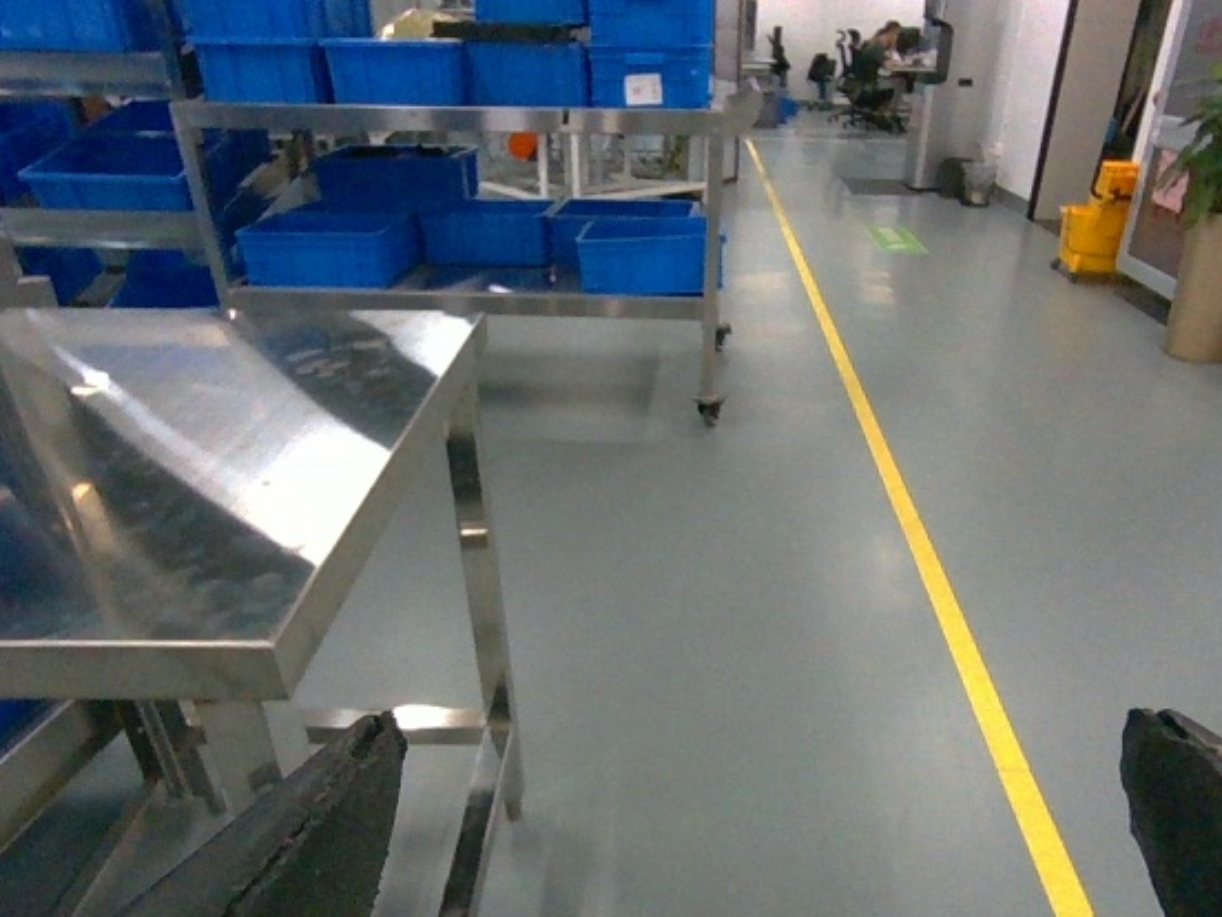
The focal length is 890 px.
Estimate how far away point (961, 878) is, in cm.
129.2
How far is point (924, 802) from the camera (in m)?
1.418
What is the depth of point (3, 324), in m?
0.953
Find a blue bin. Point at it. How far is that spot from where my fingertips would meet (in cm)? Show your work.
Where the fingertips would meet: at (755, 752), depth ≈ 10.1 cm
Blue bin: at (373, 71), depth ≈ 237.8 cm
Ahead = object depth - fingertip depth = 237.8 - 10.1 = 227.7 cm
Right of the fingertips ≈ -82.3 cm
Down from the fingertips ≈ -131.4 cm
Total distance = √(ahead² + right² + down²) = √(227.7² + (-82.3)² + (-131.4)²) = 275.5 cm
